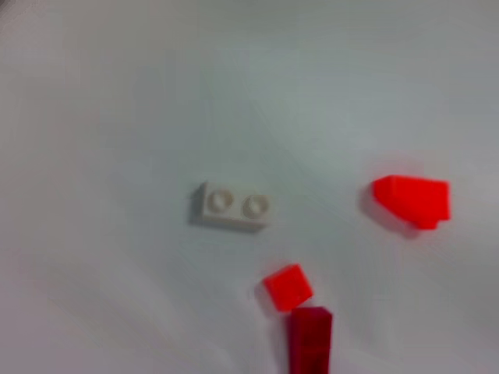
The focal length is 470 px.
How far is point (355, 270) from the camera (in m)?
0.222
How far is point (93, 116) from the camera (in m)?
0.200
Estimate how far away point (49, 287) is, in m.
0.183
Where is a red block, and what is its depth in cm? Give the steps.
Pixel: (288, 287)
Edge pixels: (280, 270), (297, 305)
Size in pixels = sqrt((297 - 280)**2 + (305 - 270)**2) = 39 px
Physical size ~ 1.6 cm
Distance from the camera = focal length * physical size / size in pixels = 470 * 1.6 / 39 = 19.3 cm
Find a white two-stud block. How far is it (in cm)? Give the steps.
Pixel: (232, 206)
Edge pixels: (203, 200), (270, 212)
Size in pixels = sqrt((270 - 203)**2 + (212 - 200)**2) = 68 px
Physical size ~ 3.0 cm
Distance from the camera = focal length * physical size / size in pixels = 470 * 3.0 / 68 = 20.7 cm
